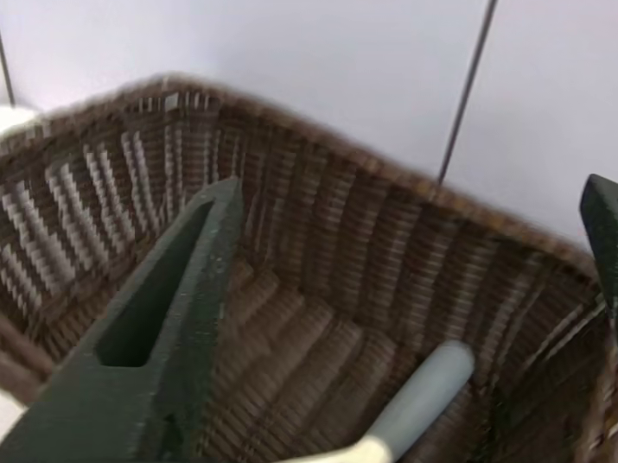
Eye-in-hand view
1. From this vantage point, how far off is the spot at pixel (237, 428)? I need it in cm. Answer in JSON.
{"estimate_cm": 29.9}
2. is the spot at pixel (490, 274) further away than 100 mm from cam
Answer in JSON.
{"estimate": true}
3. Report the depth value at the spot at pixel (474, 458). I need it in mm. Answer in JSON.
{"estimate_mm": 297}
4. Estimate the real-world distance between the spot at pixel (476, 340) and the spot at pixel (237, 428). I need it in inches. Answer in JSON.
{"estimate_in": 5.6}
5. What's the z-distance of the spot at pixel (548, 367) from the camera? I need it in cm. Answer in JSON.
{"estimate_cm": 27.6}
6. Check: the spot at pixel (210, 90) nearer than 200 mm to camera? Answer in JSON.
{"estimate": false}
